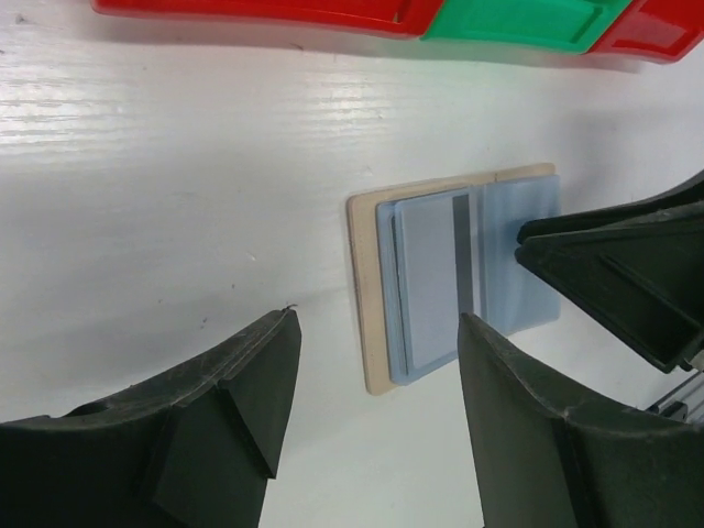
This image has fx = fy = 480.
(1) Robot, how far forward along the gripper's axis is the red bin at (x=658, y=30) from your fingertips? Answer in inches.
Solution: 8.6
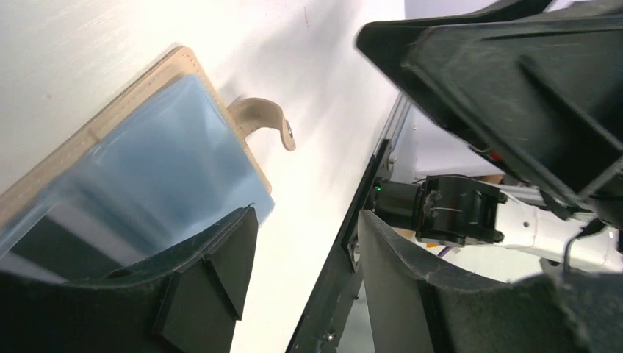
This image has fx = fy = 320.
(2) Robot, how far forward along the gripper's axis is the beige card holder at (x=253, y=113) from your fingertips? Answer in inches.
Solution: 2.5
